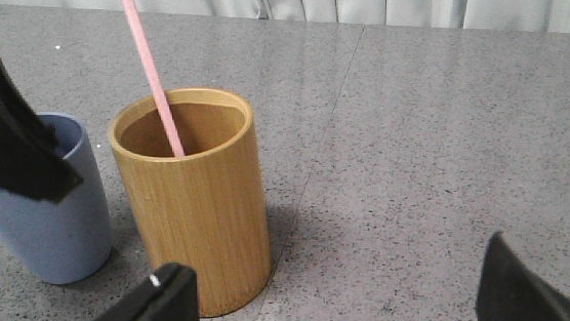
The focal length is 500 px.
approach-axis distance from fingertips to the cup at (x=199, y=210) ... 159 mm
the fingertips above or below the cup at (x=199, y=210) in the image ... below
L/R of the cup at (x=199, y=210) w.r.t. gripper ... left
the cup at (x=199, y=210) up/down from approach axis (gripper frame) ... down 58 mm
